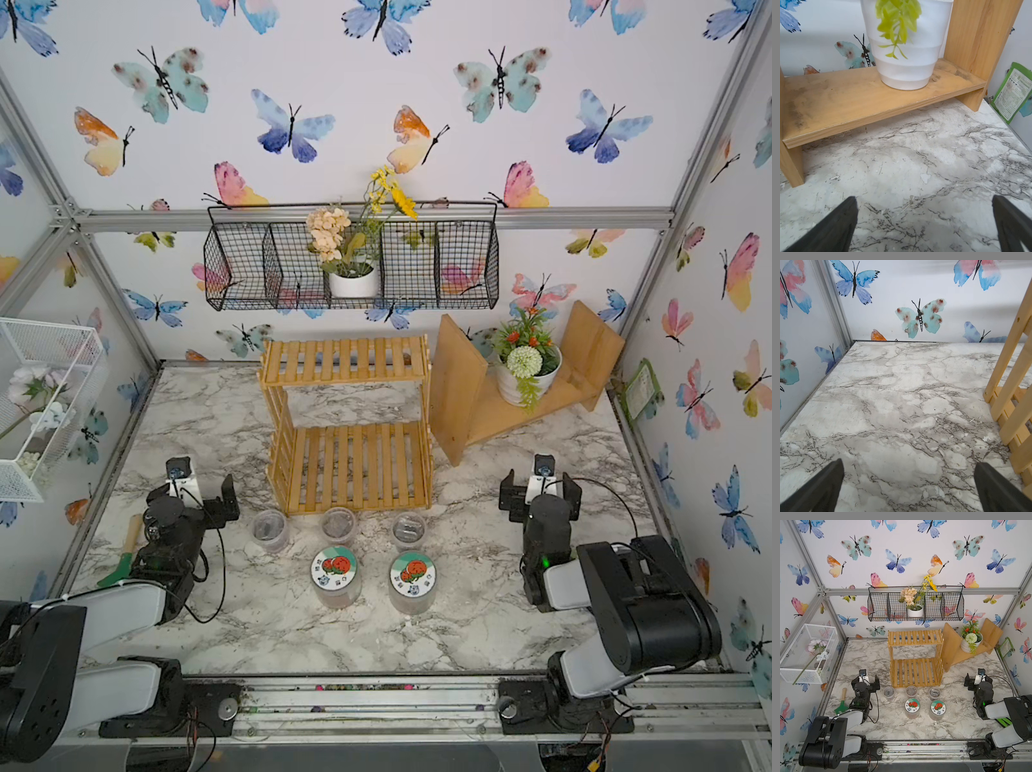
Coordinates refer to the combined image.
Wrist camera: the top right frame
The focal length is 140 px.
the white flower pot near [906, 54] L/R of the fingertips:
left
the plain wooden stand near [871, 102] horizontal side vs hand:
left
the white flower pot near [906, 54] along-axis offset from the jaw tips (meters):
0.149
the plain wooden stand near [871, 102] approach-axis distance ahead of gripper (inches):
5.3
